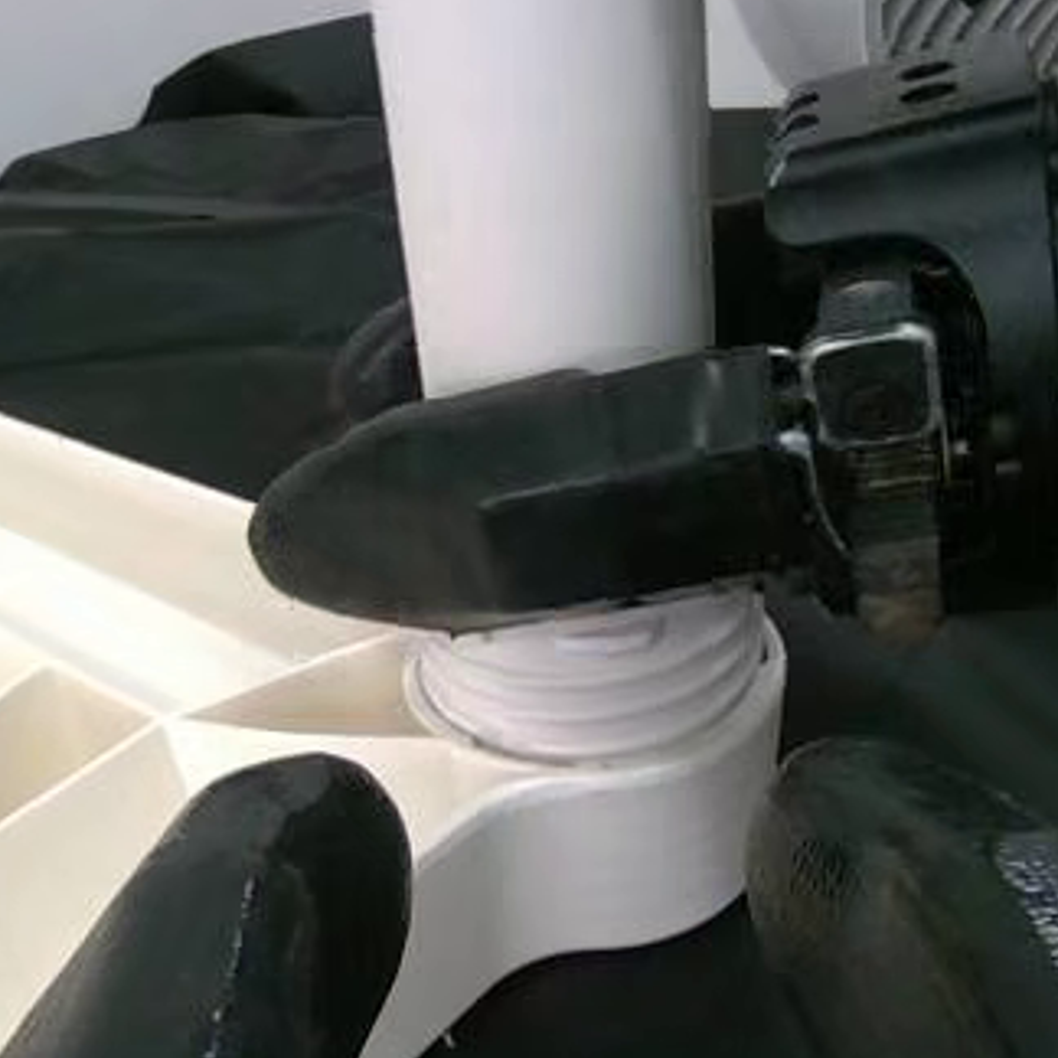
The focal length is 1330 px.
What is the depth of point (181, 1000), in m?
0.066
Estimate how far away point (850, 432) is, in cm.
12.5
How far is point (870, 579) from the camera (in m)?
0.134
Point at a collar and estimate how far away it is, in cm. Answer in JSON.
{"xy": [599, 687], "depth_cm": 17.0}
